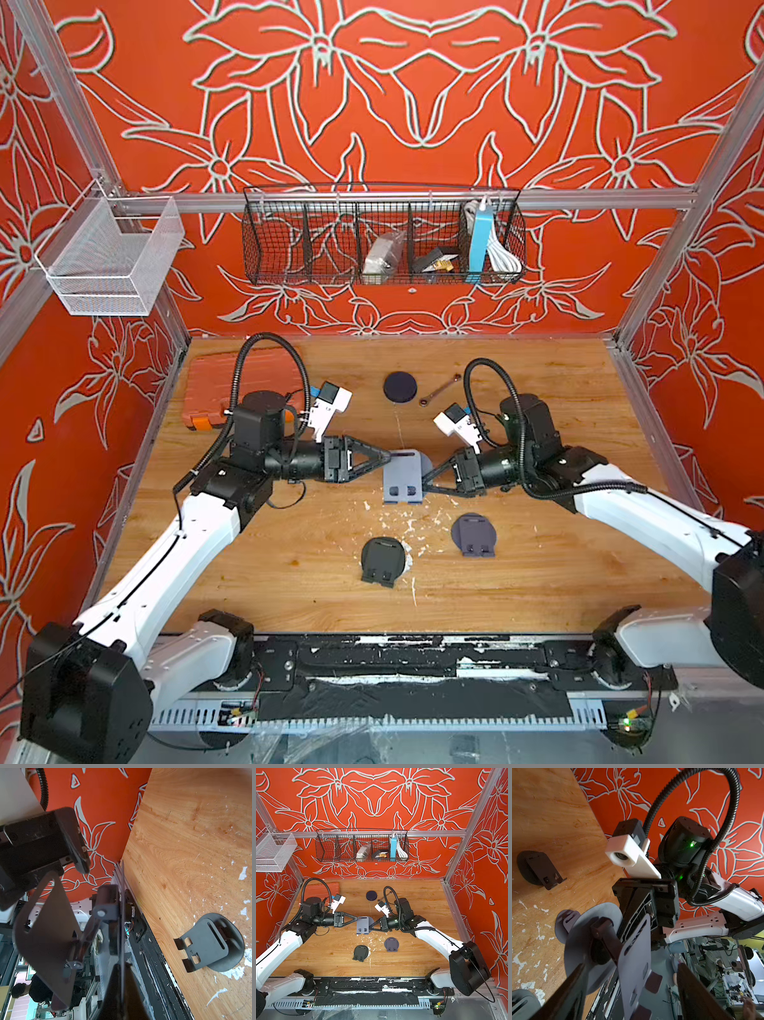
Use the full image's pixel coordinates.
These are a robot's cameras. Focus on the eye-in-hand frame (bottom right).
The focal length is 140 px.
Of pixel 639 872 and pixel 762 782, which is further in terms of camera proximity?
pixel 762 782

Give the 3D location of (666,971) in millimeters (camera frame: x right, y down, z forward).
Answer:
(149, 391, 781)

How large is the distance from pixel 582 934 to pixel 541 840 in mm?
350

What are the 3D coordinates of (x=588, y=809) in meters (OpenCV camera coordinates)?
(-0.223, -0.355, 0.609)

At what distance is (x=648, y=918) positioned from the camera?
0.140 m

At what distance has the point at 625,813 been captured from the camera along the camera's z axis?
0.691 m

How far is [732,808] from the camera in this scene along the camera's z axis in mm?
171

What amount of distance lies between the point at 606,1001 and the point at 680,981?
38.2cm

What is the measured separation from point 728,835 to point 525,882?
73.8 cm

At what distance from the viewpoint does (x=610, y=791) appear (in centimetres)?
66.6

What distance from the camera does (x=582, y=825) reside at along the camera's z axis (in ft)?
1.763

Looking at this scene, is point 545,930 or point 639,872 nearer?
point 639,872

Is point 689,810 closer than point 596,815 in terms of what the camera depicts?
Yes

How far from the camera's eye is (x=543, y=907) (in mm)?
308

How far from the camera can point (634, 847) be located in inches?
6.55

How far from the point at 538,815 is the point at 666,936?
20.43 inches

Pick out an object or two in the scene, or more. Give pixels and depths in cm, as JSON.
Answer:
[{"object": "disc", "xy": [584, 938], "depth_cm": 13.0}]

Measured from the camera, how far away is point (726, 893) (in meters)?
0.316
